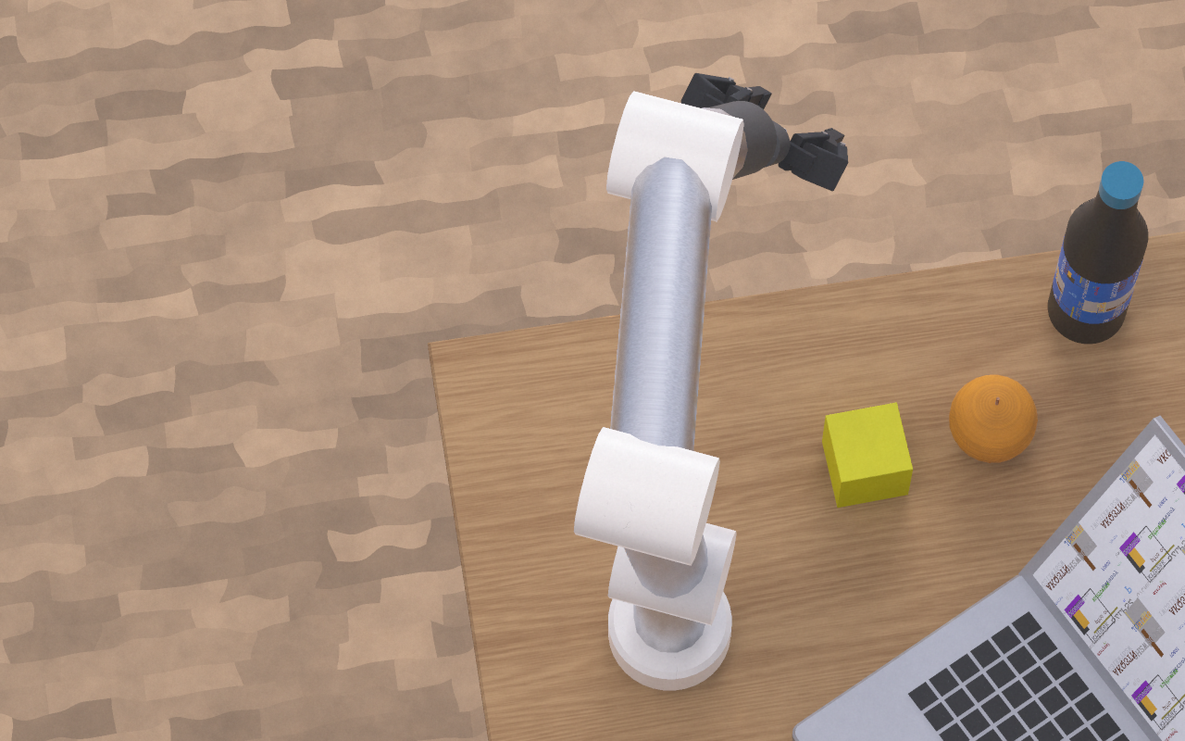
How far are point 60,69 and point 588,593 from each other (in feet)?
4.059

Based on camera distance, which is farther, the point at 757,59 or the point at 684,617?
the point at 757,59

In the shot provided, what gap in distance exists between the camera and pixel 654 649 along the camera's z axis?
2.917 m

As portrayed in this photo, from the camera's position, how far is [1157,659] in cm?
288.6

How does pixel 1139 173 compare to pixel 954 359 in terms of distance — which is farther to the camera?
pixel 954 359

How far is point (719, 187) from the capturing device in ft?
8.523

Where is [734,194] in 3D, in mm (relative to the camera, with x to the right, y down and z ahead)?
(140, -173, 3933)

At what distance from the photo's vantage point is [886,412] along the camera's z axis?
2966 millimetres

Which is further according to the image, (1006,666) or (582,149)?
(582,149)

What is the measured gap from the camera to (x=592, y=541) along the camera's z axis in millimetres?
2986

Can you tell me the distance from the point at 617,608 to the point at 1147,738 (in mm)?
398

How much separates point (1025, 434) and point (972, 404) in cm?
4.6

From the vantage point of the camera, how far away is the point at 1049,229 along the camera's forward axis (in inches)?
154.24

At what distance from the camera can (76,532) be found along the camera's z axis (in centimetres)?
380.2

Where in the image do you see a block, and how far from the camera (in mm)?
[866,455], 2953 mm

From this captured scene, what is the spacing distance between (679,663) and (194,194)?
118.4 centimetres

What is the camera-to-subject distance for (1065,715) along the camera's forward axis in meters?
2.919

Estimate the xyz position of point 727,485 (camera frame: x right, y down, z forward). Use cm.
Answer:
(10.1, 8.7, 300.2)
